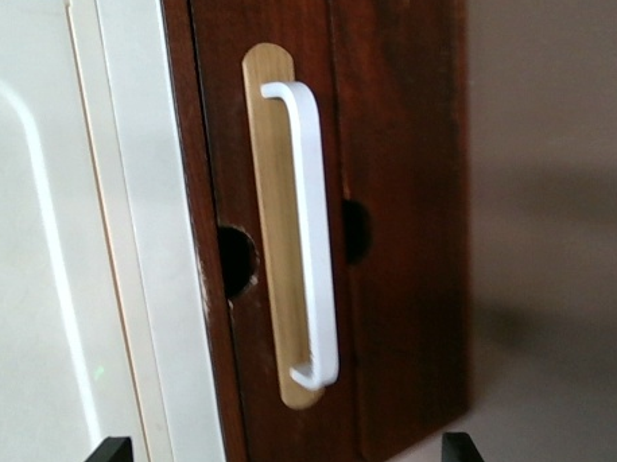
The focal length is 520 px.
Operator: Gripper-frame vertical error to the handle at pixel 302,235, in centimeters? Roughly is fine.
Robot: You'd move 4 cm up.
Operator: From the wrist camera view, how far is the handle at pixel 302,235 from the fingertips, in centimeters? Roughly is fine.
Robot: Something like 12 cm.
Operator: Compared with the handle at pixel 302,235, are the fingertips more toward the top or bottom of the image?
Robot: The fingertips are closer to the bottom edge than the handle at pixel 302,235.
